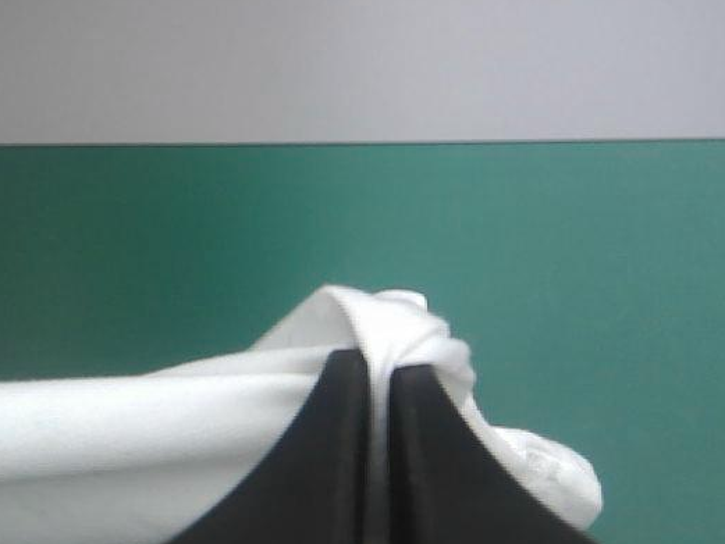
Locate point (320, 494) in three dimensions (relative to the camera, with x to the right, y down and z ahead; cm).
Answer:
(-0.5, 2.4, 7.7)

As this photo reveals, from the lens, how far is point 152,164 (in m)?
0.58

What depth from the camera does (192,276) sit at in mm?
534

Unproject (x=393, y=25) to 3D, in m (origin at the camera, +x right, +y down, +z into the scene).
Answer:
(0.028, -0.230, 0.626)

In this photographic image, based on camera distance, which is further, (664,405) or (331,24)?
(331,24)

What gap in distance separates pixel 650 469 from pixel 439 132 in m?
0.30

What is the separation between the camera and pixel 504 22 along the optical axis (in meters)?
0.62

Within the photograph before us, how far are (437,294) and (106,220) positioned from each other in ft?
0.90

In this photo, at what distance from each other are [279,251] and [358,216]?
6.8 cm

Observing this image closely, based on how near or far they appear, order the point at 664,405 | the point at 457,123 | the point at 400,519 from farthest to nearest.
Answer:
the point at 457,123 → the point at 664,405 → the point at 400,519

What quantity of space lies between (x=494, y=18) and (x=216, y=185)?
0.30m

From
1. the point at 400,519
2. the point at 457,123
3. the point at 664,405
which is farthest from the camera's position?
the point at 457,123

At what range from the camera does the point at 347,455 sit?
8.6 centimetres

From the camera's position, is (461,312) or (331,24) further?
(331,24)

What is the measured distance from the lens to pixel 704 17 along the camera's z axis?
60.3 centimetres

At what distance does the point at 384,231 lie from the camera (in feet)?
1.75

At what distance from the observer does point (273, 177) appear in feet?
1.85

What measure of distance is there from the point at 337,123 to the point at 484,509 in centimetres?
53.3

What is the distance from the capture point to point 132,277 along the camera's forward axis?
0.54 m

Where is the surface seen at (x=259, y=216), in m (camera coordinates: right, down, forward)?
(-0.083, -0.045, 0.550)

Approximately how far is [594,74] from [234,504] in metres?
0.58

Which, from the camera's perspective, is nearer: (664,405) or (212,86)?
(664,405)

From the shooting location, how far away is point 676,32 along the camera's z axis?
597 mm
